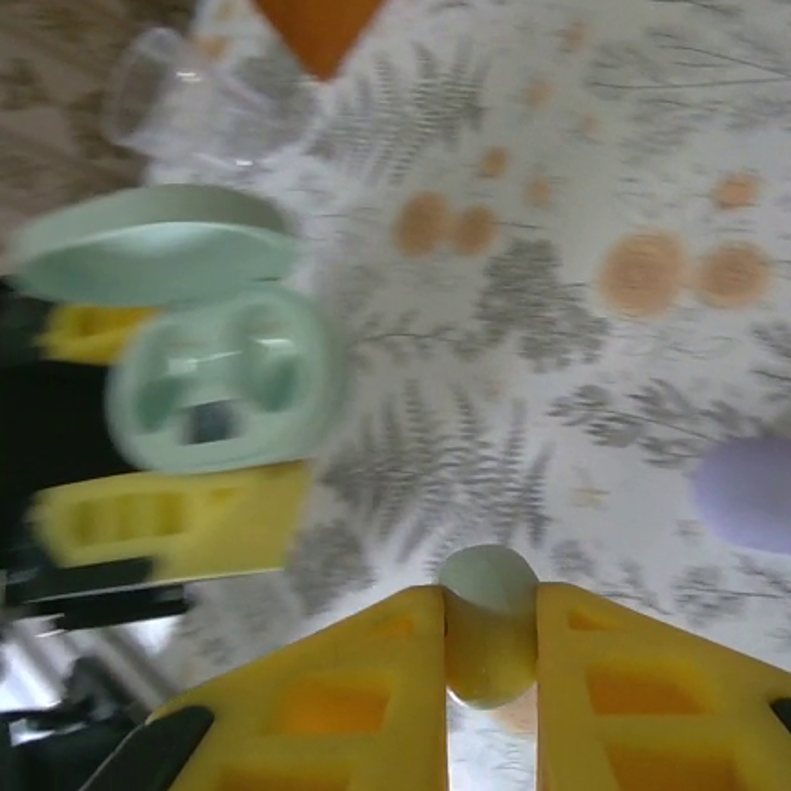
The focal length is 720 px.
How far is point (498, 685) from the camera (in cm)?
8.7
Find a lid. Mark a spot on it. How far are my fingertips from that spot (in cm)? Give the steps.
Where the fingertips would meet: pixel (489, 623), depth ~ 9.3 cm
Lid: pixel (155, 245), depth ~ 14.1 cm
Ahead = object depth - fingertip depth = 14.1 - 9.3 = 4.8 cm
Right of the fingertips ~ -6.5 cm
Down from the fingertips ~ -5.6 cm
Total distance = sqrt(ahead**2 + right**2 + down**2) = sqrt(4.8**2 + (-6.5)**2 + (-5.6)**2) = 9.8 cm
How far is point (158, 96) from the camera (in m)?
0.50
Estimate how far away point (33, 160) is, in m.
0.65
